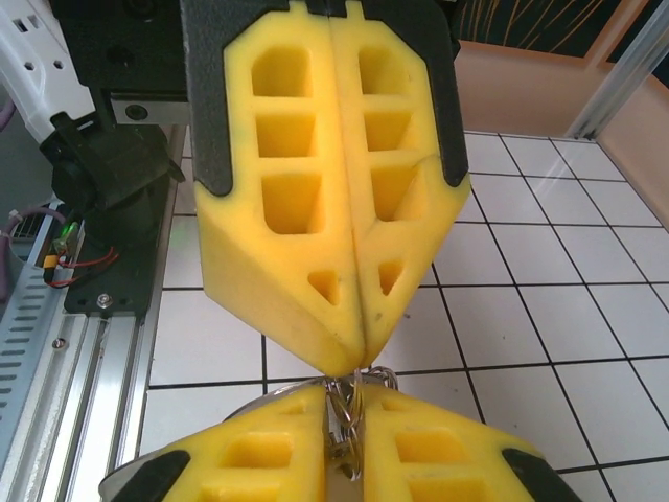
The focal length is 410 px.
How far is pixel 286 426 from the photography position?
7.2cm

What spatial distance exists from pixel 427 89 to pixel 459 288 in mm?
422

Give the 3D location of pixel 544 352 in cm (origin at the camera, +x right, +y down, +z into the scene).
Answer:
(22.6, 10.5, 44.2)

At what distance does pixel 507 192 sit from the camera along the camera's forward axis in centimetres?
60.2

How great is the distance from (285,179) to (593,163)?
783mm

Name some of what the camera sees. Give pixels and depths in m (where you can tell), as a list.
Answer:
- keyring (340, 389)
- white tiled table (523, 314): 0.470 m

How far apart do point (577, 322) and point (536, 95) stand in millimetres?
452

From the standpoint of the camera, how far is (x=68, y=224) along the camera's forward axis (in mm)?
424

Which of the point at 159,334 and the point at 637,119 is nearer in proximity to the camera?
the point at 159,334

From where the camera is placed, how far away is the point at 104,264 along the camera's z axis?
401 mm

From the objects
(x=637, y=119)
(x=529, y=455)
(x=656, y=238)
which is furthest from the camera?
(x=637, y=119)

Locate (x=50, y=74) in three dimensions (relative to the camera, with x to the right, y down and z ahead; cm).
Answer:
(-20.8, -13.3, 30.0)

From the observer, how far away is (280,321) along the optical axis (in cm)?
7.6

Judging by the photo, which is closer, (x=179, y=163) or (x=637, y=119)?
(x=179, y=163)

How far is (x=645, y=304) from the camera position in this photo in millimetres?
513

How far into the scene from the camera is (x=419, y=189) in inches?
3.06

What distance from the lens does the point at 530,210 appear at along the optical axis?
1.928 ft

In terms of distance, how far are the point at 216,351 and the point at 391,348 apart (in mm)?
169
